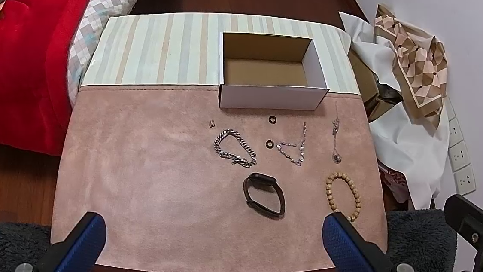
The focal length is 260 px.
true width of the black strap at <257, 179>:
5.7 centimetres
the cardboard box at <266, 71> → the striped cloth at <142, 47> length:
26.0 centimetres
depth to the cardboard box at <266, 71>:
49.6 centimetres
